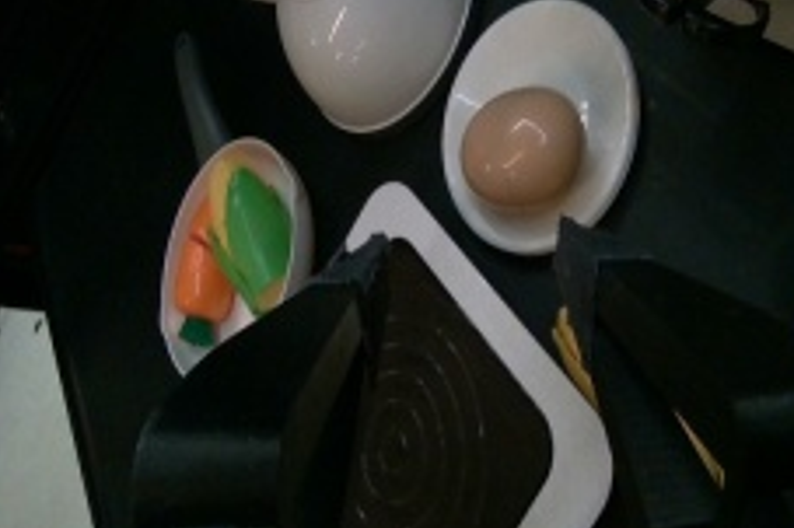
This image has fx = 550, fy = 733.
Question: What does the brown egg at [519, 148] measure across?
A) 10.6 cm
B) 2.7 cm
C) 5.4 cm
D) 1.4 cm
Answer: C)

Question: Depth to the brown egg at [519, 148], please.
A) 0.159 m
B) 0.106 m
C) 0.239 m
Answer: C)

